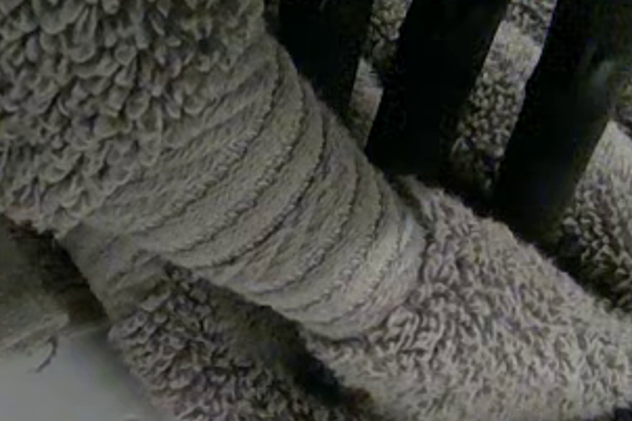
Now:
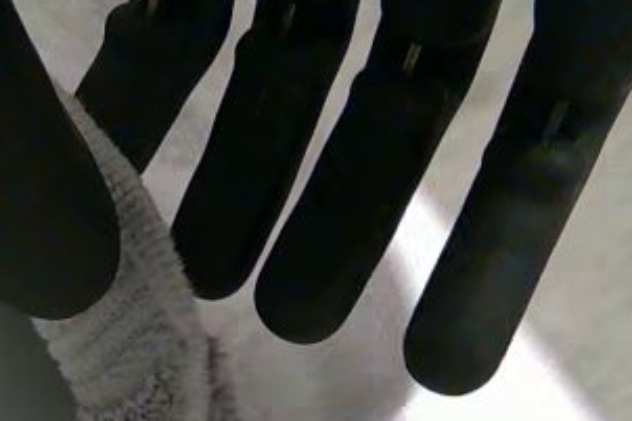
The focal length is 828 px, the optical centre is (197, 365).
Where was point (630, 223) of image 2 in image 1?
out of view
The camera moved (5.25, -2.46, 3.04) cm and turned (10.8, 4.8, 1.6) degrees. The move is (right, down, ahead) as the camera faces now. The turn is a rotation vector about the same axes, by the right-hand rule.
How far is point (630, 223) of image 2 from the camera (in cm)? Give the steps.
Same point in image 1: out of view, so can't triangulate
Estimated depth ≈ 53.5 cm
